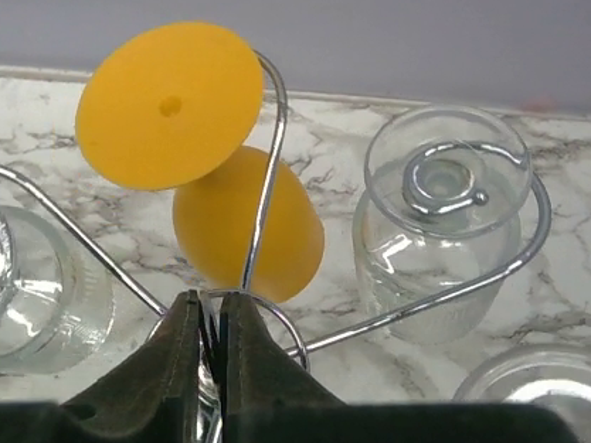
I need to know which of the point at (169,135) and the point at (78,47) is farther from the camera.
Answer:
the point at (78,47)
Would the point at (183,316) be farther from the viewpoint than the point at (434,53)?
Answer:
no
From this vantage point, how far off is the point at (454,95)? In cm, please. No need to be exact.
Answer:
roughly 61 cm
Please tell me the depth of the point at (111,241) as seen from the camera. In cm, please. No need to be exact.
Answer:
roughly 54 cm
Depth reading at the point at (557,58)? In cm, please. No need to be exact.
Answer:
roughly 55 cm
